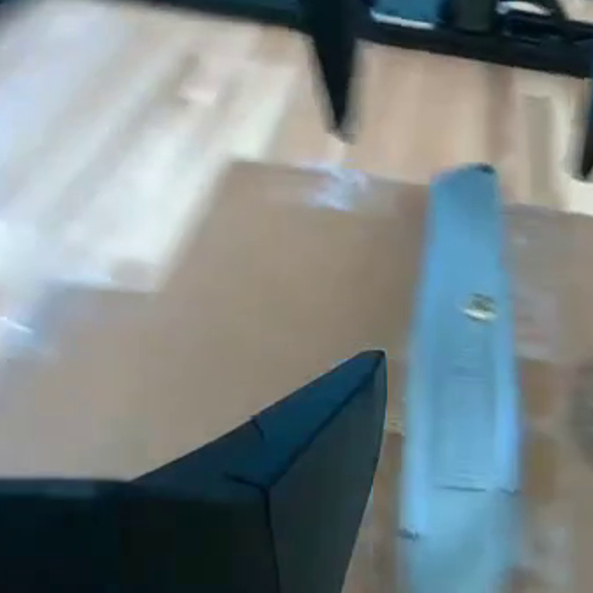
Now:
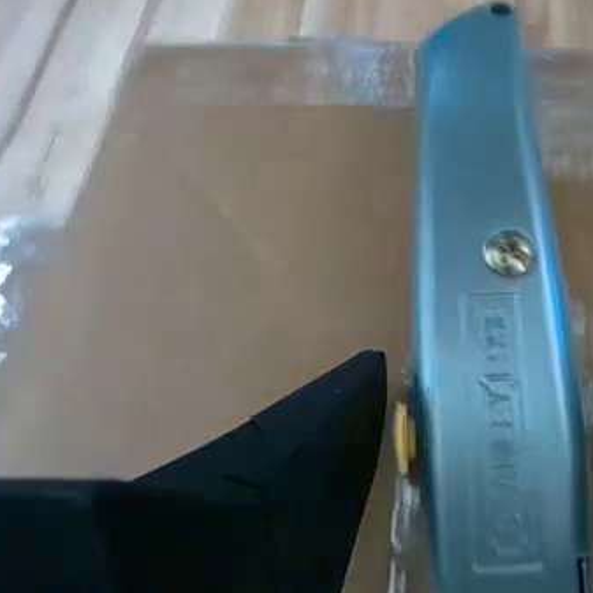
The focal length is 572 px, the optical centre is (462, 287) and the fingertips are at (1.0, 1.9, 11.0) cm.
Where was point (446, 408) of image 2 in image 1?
[427, 396]
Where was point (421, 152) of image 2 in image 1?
[433, 243]
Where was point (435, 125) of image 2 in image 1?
[439, 228]
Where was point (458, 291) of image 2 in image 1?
[443, 324]
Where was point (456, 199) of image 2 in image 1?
[454, 273]
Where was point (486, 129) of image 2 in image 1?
[477, 235]
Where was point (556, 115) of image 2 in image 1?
[517, 241]
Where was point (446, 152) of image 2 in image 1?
[449, 244]
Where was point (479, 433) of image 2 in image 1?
[450, 410]
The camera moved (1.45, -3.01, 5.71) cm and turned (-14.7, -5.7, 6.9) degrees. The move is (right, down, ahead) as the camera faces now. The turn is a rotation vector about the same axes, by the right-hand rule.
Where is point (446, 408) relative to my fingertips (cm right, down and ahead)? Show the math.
Same point in image 1: (427, 396)
Lens distortion: small
With the camera's turn undone = (427, 396) rotated by (14.7, 5.7, -6.9) degrees = (489, 248)
Shift in y = 248 - 408 = -160 px
Pixels from centre = 248 - 287 = -39 px
Depth = (focal length * move down - pixels from centre * move ahead) / shift = (572 * (-3.01) - (-39) * 5.71) / (-160) = (-1721.72 - (-222.69)) / (-160) = -1499.03 / (-160) = 9.4 cm
Right of the camera = (x - centre x) * depth / focal length = (446 - 462) * 9.4 / 572 = -0.3 cm
Down from the camera = (y - centre y) * depth / focal length = (408 - 287) * 9.4 / 572 = 2.0 cm
From the fingertips = (right, down, depth) - fingertips = (-0.3, 2.0, 9.4) - (1.0, 1.9, 11.0) = (-1.3, 0.1, -1.6) cm
Between the fingers? yes
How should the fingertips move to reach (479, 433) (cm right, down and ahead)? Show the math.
Same point in image 1: (450, 410)
Lens distortion: small
With the camera's turn undone = (450, 410) rotated by (14.7, 5.7, -6.9) degrees = (513, 259)
Shift in y = 259 - 433 = -174 px
Pixels from centre = 259 - 287 = -28 px
Depth = (focal length * move down - pixels from centre * move ahead) / shift = (572 * (-3.01) - (-28) * 5.71) / (-174) = (-1721.72 - (-159.88)) / (-174) = -1561.84 / (-174) = 9.0 cm
Right of the camera = (x - centre x) * depth / focal length = (479 - 462) * 9.0 / 572 = 0.3 cm
Down from the camera = (y - centre y) * depth / focal length = (433 - 287) * 9.0 / 572 = 2.3 cm
From the fingertips = (right, down, depth) - fingertips = (0.3, 2.3, 9.0) - (1.0, 1.9, 11.0) = (-0.7, 0.4, -2.0) cm
Between the fingers? yes
